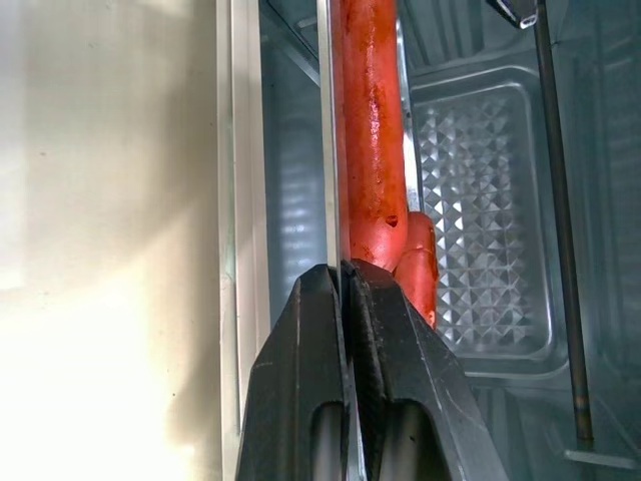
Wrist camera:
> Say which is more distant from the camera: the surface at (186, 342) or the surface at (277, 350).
My answer is the surface at (186, 342).
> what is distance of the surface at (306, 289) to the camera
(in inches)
About 3.3 inches from the camera.
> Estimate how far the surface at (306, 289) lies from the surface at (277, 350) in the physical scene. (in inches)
My estimate is 0.8 inches.
